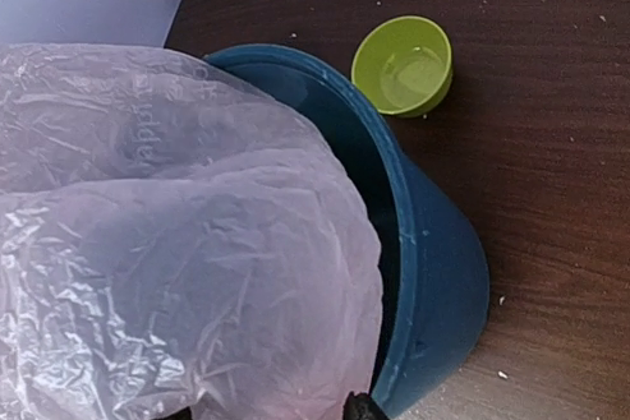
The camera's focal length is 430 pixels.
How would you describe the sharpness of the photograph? Somewhat soft and grainy
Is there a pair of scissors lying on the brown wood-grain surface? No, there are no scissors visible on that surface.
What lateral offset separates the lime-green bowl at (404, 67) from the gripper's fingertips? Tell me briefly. Roughly 15.7 centimeters right.
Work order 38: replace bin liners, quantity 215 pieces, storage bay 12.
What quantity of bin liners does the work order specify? 215 pieces
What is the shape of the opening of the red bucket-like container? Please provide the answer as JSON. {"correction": "The container is blue, not red.", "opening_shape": "round"}
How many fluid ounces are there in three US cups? Three US cups are equal to 24 US fluid ounces.
